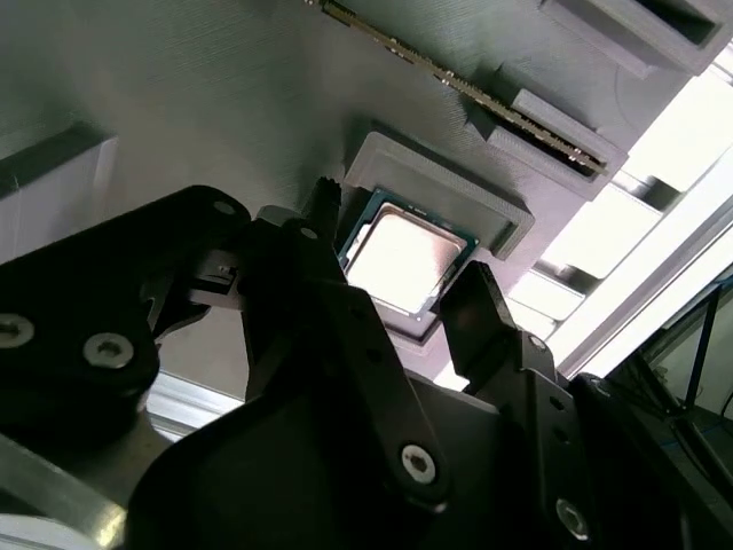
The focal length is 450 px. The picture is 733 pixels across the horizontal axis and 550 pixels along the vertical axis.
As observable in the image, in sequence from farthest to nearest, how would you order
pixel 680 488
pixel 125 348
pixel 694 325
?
pixel 694 325
pixel 680 488
pixel 125 348

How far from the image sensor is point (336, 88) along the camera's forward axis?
0.130 meters

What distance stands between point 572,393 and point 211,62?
0.131 m

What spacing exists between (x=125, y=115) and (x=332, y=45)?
0.218 feet

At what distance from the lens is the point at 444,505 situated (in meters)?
0.061

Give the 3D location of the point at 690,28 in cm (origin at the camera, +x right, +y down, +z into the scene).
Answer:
(7.4, -5.5, 10.2)

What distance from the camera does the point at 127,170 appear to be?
5.72 inches

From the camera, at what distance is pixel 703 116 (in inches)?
5.45

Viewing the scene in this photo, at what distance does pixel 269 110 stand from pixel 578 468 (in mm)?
119

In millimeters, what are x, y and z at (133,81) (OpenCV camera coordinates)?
(-68, -56, 131)

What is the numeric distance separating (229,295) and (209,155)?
0.058 metres

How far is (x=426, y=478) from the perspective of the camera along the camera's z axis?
63 mm

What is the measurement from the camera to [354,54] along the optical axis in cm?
12.5

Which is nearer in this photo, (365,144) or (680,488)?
(680,488)

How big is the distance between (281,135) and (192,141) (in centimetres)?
2.8

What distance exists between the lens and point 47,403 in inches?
2.22

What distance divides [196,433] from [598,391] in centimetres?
9.1

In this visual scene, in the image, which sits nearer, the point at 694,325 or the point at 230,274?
the point at 230,274

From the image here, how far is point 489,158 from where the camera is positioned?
0.139 meters

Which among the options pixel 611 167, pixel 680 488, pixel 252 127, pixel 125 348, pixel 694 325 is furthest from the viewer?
pixel 694 325

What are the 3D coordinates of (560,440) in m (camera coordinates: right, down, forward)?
(0.037, 0.031, 0.084)

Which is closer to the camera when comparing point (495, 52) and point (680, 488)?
point (680, 488)

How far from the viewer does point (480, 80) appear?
128 millimetres
